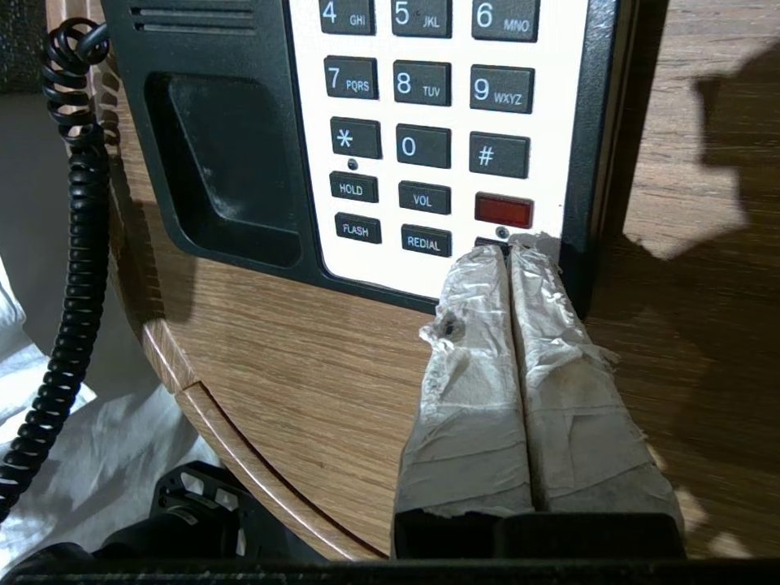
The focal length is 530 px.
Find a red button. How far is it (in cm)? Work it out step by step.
Pixel: (502, 210)
Edge pixels: (476, 206), (531, 215)
Apparent size = √((531 - 476)² + (215 - 206)²) = 56 px
Actual size ≈ 1.5 cm
Depth = focal length × actual size / apparent size = 530 × 1.5 / 56 = 14.2 cm
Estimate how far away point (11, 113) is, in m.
0.453
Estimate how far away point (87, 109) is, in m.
0.221
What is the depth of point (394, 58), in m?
0.127
